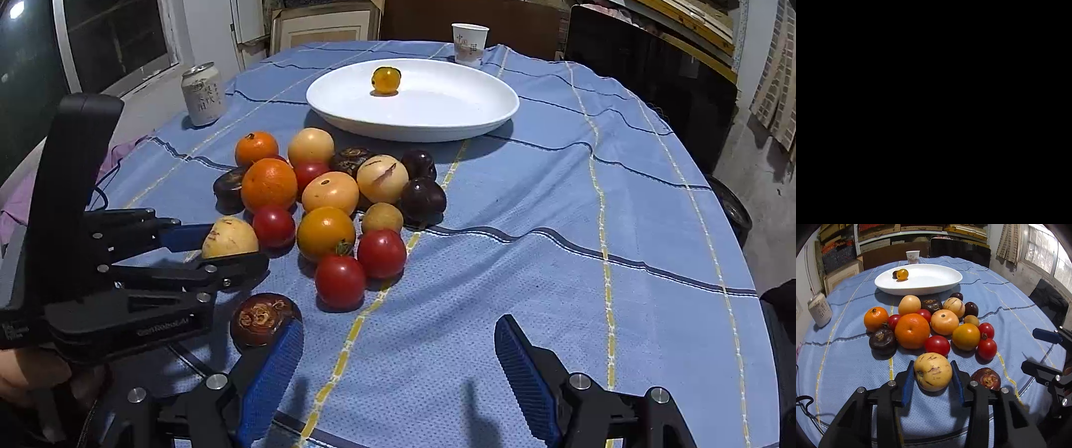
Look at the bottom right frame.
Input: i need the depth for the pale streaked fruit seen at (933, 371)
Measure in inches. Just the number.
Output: 3.6
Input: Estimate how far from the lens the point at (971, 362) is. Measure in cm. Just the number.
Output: 13.6
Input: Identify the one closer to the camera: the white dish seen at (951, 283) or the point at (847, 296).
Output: white dish seen at (951, 283)
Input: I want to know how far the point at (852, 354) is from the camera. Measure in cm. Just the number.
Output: 13.6
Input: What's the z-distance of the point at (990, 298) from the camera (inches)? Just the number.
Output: 9.9
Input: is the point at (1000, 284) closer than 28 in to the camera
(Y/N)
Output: Y
